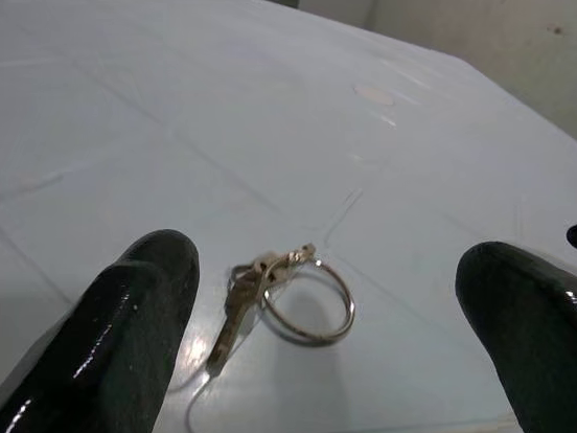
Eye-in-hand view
Give me the depth of the spot at [401, 298].

190 mm.

Give me the depth of the spot at [157, 380].

78 mm.

Give me the depth of the spot at [145, 408].

73 mm.

Give me the depth of the spot at [245, 382].

134 mm.

Give me the depth of the spot at [113, 161].

213 mm.

Give me the depth of the spot at [277, 413].

128 mm.

